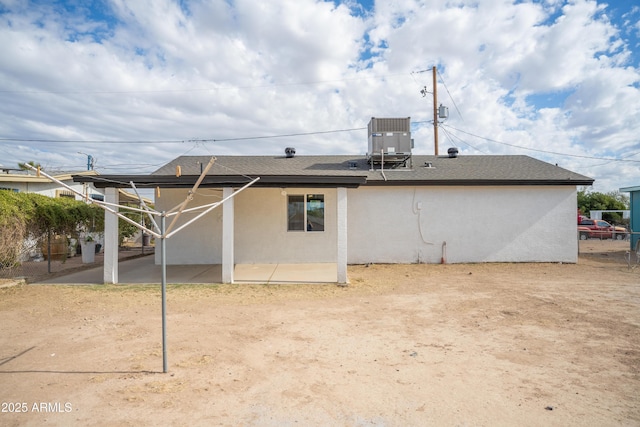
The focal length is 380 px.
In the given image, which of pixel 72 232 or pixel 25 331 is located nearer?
pixel 25 331

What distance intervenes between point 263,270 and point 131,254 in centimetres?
771

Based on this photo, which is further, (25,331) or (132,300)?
(132,300)

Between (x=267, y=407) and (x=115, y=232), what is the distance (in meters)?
7.63

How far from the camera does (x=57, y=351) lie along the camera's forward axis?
473cm

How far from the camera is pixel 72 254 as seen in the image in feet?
50.3

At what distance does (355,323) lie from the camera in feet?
19.7

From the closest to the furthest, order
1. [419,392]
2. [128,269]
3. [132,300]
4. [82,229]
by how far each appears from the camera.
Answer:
[419,392]
[132,300]
[128,269]
[82,229]

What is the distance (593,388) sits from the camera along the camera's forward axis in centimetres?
371

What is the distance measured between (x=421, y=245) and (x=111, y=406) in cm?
1073

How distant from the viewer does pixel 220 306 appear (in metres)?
7.11

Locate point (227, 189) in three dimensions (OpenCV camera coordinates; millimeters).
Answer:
(-2286, -593, 9336)

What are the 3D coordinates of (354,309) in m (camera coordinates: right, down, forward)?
(0.63, 1.76, 6.92)

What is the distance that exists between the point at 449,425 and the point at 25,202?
37.6 feet

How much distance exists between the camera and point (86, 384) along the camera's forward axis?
12.4 feet

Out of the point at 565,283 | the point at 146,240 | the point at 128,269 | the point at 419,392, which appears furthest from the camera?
the point at 146,240

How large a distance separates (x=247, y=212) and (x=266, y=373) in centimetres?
881

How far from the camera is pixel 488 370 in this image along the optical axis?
13.6ft

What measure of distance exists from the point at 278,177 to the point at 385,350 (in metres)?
5.37

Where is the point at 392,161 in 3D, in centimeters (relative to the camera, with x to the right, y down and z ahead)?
(280, -201, 1459)

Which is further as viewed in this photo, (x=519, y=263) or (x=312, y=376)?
(x=519, y=263)

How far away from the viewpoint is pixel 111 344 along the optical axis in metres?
4.98

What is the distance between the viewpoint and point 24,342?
507 cm
